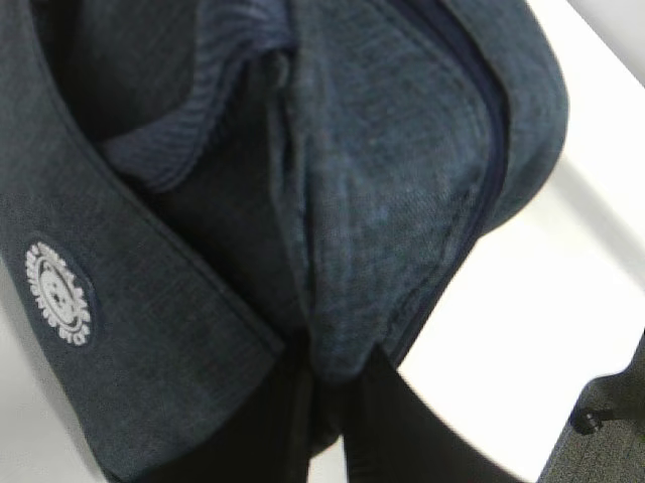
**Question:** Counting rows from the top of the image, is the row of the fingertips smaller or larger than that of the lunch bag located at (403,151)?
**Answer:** larger

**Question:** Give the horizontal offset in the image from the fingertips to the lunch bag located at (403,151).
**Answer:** right: 0.013 m

